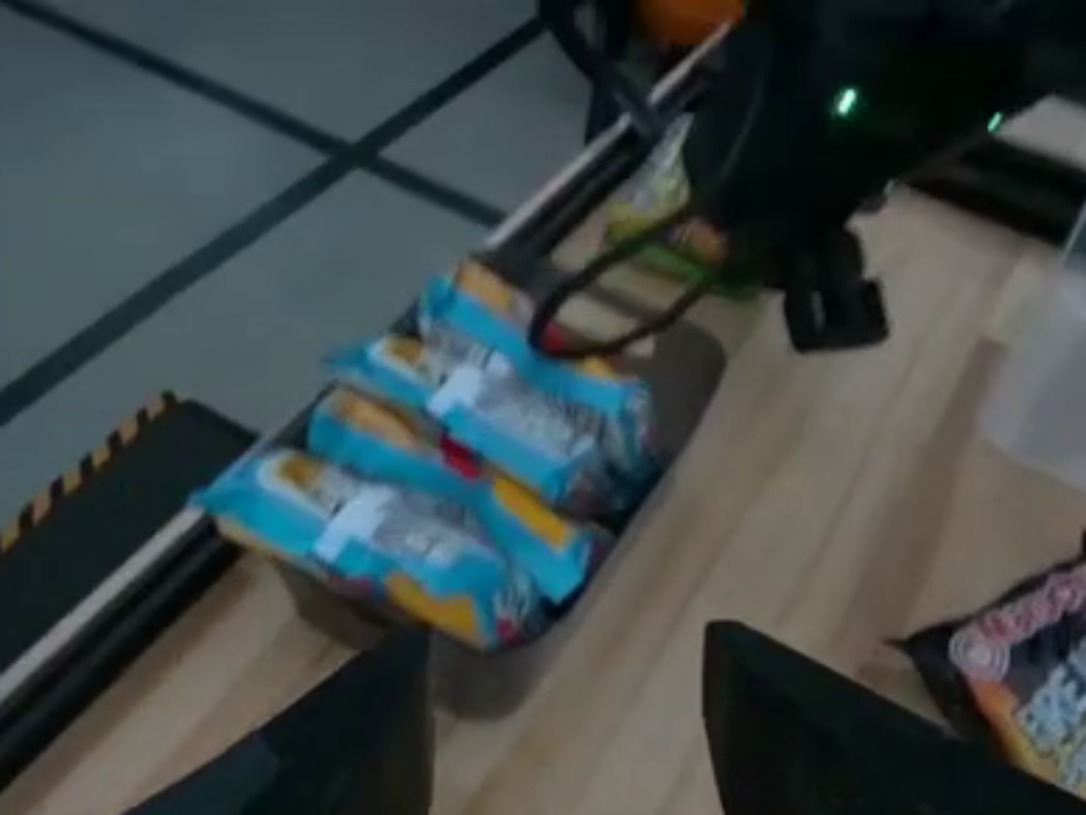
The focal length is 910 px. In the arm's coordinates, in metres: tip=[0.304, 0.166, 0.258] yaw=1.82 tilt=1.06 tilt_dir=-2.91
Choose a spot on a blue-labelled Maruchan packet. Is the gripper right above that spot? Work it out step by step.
Blue-labelled Maruchan packet: at (368, 533)
Spot straight below the gripper: below the picture
Error right in the picture ≈ -0.051 m
Error up in the picture ≈ 0.129 m
Picture right, in the arm's axes = (cos(yaw), sin(yaw)) = (cos(1.82), sin(1.82)) = (-0.247, 0.969)
Picture up, in the arm's axes = (-sin(yaw), cos(yaw)) = (-0.969, -0.247)
Move = error right * picture right + error up * picture up = -0.051 * (-0.247, 0.969) + 0.129 * (-0.969, -0.247) = (-0.112, -0.081) m
New position = tip + move = (0.304, 0.166) + (-0.112, -0.081) = (0.192, 0.085) m
Distance to move = sqrt((-0.112)^2 + (-0.081)^2) = 0.138 m
Lined up (within 0.02 m)? 0.138 >= 0.02, so no
